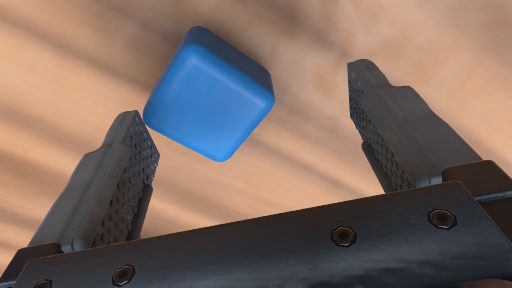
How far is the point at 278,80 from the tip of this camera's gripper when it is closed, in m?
0.056

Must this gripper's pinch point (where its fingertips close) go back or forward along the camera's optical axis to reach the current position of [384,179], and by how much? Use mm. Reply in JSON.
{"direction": "back", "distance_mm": 39}

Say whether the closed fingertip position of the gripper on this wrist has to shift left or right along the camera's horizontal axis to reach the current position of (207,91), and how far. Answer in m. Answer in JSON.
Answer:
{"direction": "left", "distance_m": 0.019}

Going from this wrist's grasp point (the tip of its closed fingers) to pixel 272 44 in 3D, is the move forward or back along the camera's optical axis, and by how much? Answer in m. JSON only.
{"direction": "forward", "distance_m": 0.034}

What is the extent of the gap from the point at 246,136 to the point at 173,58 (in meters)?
0.055

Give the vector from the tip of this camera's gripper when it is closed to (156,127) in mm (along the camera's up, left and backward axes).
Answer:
(-6, 47, -16)

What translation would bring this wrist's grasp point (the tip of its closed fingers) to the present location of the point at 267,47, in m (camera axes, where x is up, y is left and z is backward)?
(0.041, -0.011, -0.034)

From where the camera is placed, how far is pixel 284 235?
6.3cm

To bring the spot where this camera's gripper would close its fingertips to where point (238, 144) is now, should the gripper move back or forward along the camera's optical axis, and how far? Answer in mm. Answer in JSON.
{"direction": "forward", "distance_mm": 26}

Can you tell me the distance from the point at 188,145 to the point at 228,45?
0.058 m

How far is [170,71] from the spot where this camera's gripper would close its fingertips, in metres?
0.041

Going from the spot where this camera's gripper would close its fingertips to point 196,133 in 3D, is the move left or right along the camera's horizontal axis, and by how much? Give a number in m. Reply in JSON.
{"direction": "left", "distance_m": 0.027}

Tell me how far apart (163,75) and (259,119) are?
0.053 meters

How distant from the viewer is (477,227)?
0.056 meters

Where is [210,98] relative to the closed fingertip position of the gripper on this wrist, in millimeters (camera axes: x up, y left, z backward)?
(8, 18, -7)

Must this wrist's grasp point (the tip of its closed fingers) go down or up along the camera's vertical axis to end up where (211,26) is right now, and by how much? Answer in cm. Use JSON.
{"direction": "up", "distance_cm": 5.0}

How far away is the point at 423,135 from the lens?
91 millimetres

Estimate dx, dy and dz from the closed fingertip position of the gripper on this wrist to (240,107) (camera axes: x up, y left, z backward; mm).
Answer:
(4, 3, -11)

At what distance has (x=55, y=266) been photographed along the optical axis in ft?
0.229

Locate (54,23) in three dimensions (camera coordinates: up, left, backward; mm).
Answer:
(64, 108, -174)
